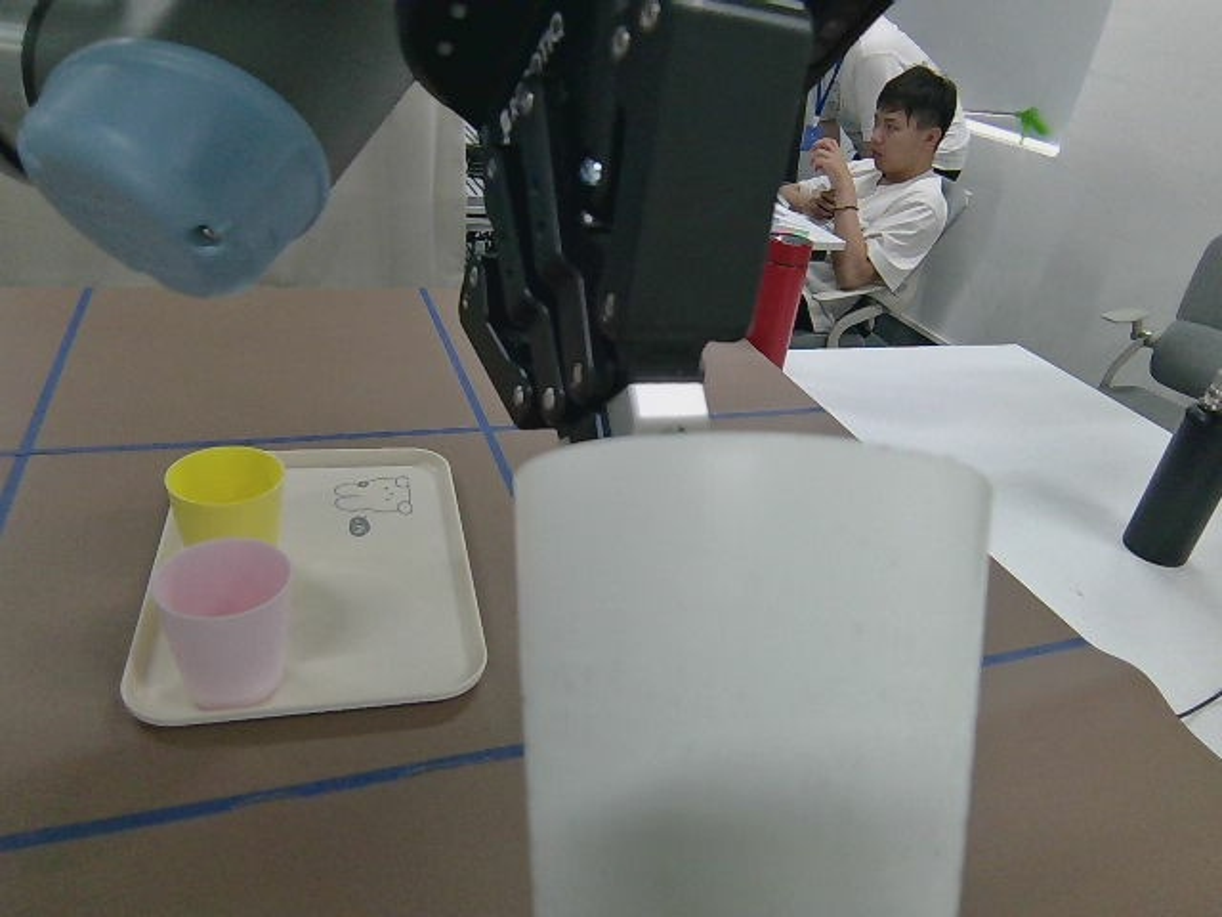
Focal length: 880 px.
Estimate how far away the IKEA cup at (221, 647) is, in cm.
52.9
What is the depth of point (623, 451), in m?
0.14
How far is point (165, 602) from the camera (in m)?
0.50
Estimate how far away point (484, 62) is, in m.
0.20
